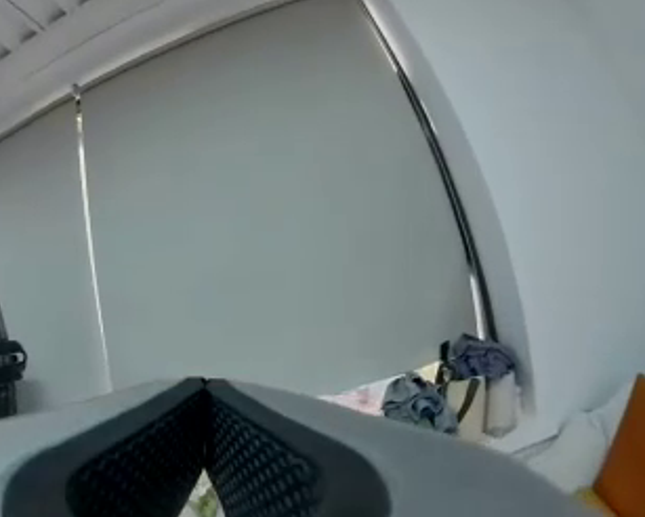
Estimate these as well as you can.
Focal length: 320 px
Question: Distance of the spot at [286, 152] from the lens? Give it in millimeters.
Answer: It's roughly 1396 millimeters from the lens.

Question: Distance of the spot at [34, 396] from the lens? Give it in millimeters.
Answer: It's roughly 1279 millimeters from the lens.

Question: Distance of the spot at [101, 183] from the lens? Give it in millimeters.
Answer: It's roughly 1348 millimeters from the lens.

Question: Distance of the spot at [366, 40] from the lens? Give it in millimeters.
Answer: It's roughly 1435 millimeters from the lens.

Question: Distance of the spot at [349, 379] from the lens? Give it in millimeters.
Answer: It's roughly 1383 millimeters from the lens.

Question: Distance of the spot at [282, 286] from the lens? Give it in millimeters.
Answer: It's roughly 1375 millimeters from the lens.

